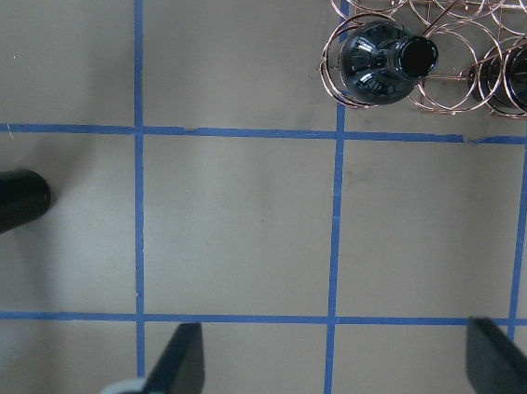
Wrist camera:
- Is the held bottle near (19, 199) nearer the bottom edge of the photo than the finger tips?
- Nope.
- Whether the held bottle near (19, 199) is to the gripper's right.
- Nope.
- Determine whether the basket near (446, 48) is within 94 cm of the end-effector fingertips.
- Yep.
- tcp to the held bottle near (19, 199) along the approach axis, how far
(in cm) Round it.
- Looks like 31 cm.
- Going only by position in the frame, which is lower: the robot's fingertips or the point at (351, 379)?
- In the frame, the point at (351, 379) appears lower than the robot's fingertips.
